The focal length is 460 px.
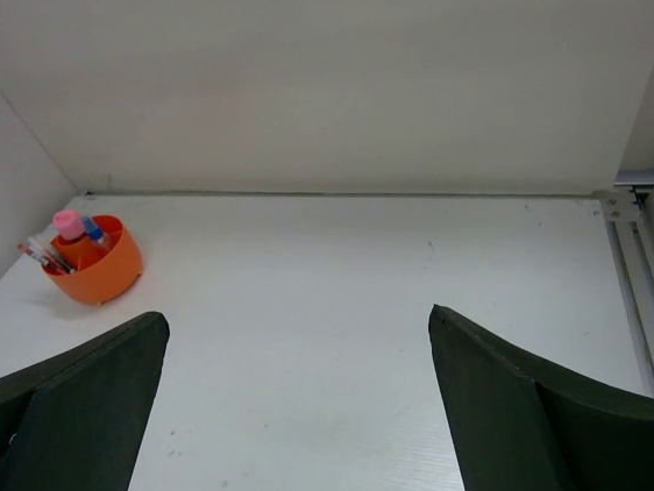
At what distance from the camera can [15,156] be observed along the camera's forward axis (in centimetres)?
96.8

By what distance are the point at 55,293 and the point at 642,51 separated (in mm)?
1005

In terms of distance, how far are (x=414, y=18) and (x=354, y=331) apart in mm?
448

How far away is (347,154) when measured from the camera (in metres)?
0.845

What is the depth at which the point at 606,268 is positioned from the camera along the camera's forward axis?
0.664 metres

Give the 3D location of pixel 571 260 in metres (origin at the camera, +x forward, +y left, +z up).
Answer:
(0.685, -0.361, -0.022)

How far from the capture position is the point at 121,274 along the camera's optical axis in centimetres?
76.8

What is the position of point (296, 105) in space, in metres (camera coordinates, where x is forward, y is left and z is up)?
(0.795, 0.053, 0.241)

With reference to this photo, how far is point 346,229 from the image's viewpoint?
817 mm

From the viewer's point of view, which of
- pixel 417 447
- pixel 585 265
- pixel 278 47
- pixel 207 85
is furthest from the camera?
pixel 207 85

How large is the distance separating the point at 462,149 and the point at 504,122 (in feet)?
0.258

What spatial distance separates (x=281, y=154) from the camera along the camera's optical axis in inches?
34.74

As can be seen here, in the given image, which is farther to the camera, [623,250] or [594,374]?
[623,250]

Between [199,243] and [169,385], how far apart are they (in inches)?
11.64

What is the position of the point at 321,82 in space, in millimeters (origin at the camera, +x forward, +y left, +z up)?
(753, 9, 265)

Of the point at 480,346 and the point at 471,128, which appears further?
the point at 471,128

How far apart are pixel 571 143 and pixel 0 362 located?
99.0 centimetres

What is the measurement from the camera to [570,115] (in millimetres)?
696

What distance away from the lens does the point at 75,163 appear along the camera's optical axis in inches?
41.24

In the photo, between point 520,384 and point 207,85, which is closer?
point 520,384

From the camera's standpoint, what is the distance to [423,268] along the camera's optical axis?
724 mm

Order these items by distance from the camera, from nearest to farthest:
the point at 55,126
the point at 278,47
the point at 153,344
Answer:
the point at 153,344 < the point at 278,47 < the point at 55,126

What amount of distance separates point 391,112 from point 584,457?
2.442 feet
